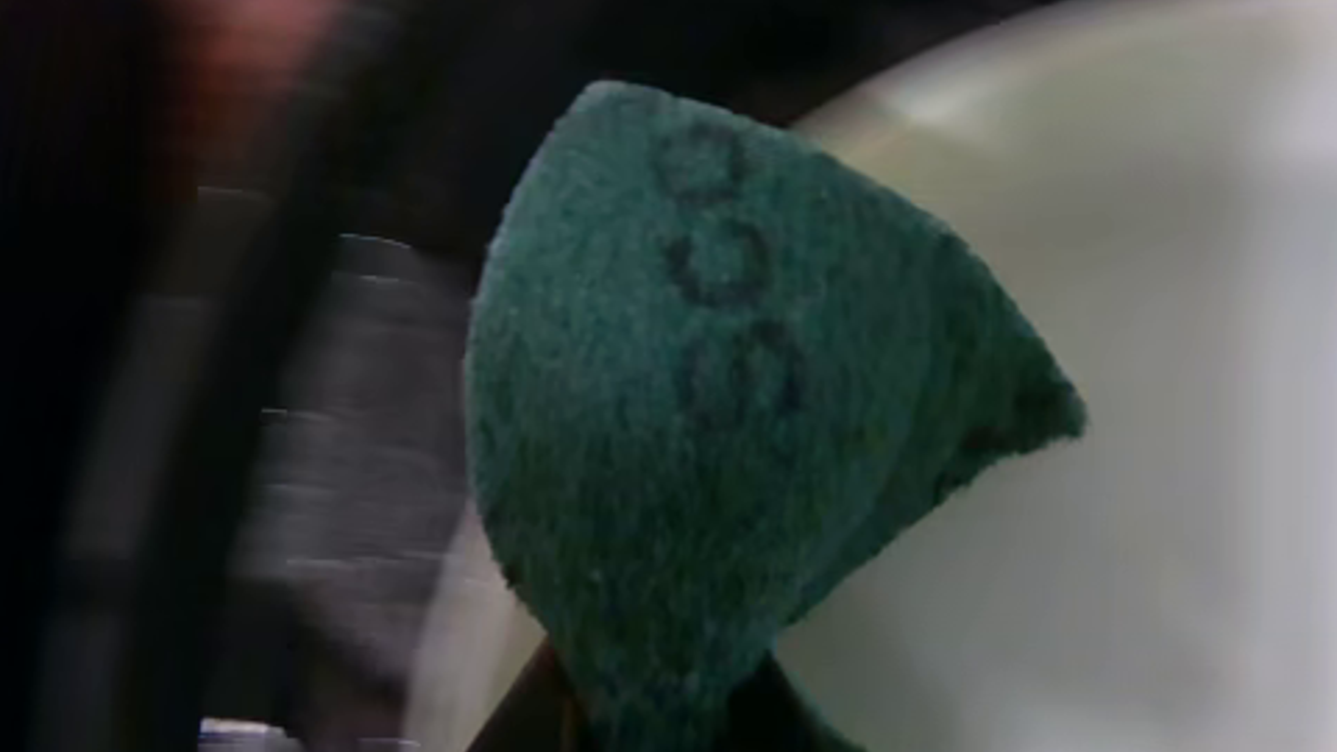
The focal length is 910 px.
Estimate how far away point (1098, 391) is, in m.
0.111
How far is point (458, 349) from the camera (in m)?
0.131
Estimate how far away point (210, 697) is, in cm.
13.4
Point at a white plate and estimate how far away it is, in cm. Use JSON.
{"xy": [1185, 653], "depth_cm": 10.6}
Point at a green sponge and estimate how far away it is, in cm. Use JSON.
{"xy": [759, 371], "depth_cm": 7.4}
